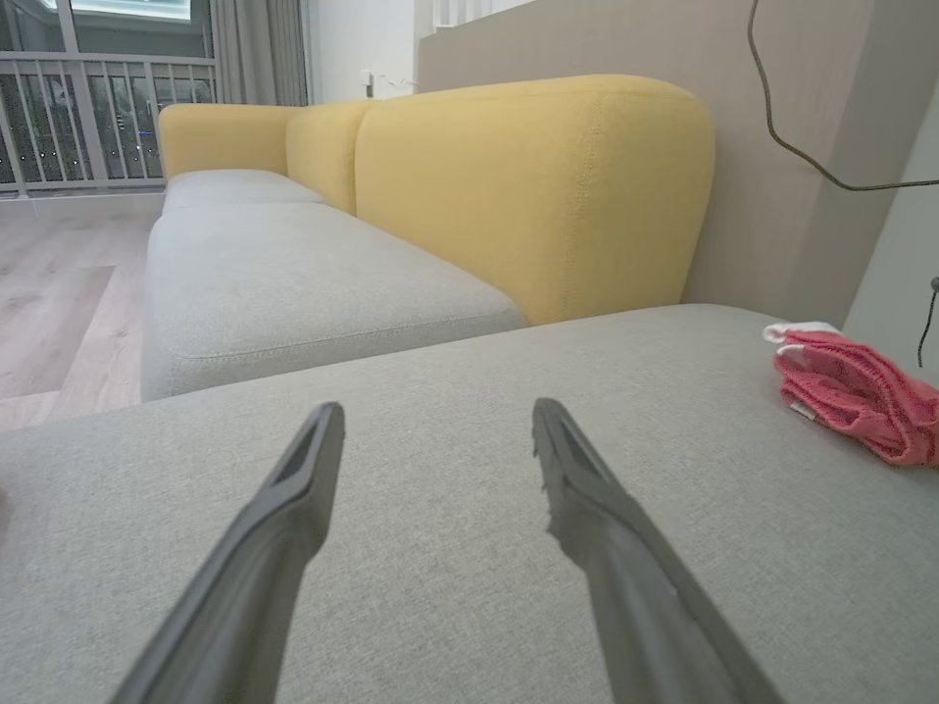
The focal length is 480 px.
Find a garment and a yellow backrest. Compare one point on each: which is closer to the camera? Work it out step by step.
Garment: pixel (885, 407), depth ≈ 34.6 cm
Yellow backrest: pixel (533, 186), depth ≈ 78.6 cm
Depths: 34.6 < 78.6
Closer to the camera: garment
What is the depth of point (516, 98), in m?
0.847
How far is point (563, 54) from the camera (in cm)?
111.2
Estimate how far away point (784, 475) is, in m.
0.332
